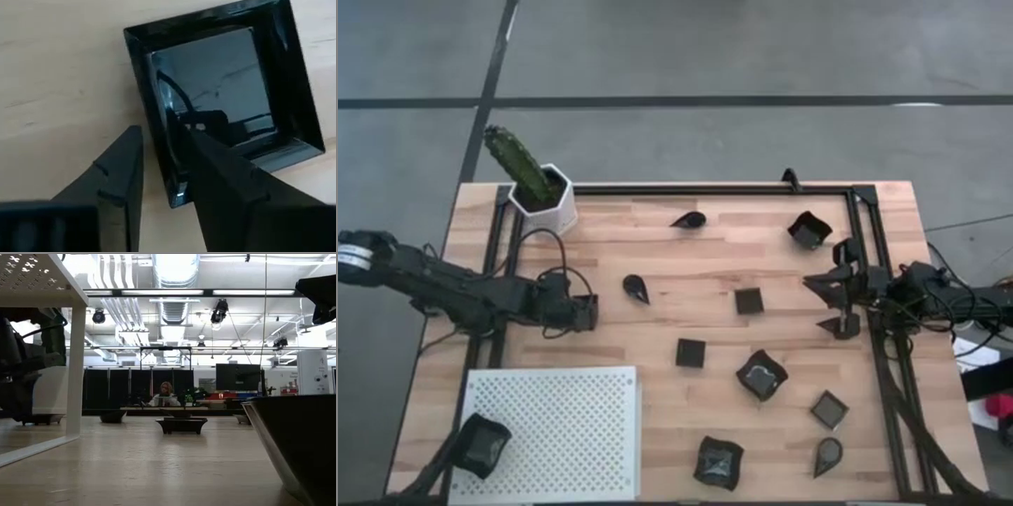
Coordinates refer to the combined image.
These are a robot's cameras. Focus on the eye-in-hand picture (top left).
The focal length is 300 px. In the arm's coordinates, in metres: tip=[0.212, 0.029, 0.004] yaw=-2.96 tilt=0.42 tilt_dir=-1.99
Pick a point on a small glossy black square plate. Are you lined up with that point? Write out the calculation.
Small glossy black square plate: at (222, 76)
Spot straight below the gripper: (169, 141)
Gap right in the image ≈ 0.021 m
Gap up in the image ≈ 0.023 m
Image right, in the arm's axes = (cos(yaw), sin(yaw)) = (cos(-2.96), sin(-2.96)) = (-0.984, -0.181)
Image up, in the arm's axes = (-sin(yaw), cos(yaw)) = (0.181, -0.984)
Move = gap right · image right + gap up · image up = 0.021 · (-0.984, -0.181) + 0.023 · (0.181, -0.984) = (-0.017, -0.026) m
Target = tip + move = (0.212, 0.029) + (-0.017, -0.026) = (0.195, 0.003) m
Length of the move = √((-0.017)² + (-0.026)²) = 0.031 m
Lined up (within 0.02 m)? 0.031 ≥ 0.02, so no
